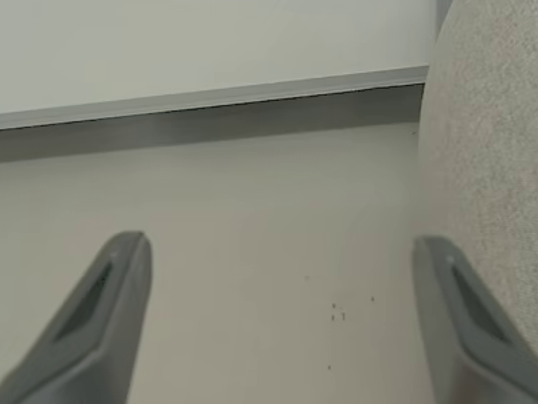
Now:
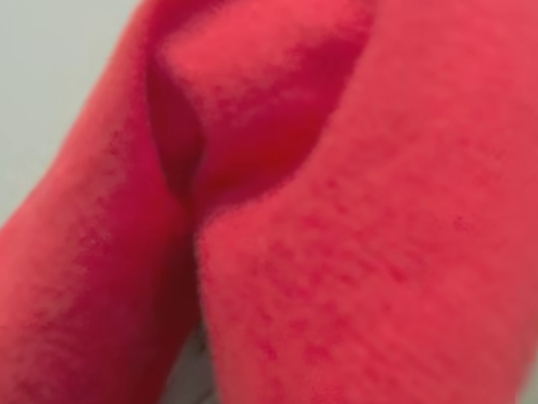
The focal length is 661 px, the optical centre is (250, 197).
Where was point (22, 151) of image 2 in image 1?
out of view
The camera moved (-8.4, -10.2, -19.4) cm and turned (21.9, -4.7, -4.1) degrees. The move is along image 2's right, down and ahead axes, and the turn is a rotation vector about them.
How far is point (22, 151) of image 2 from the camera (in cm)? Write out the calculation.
Same point in image 1: out of view, so can't triangulate
Estimated depth ≈ 84.5 cm
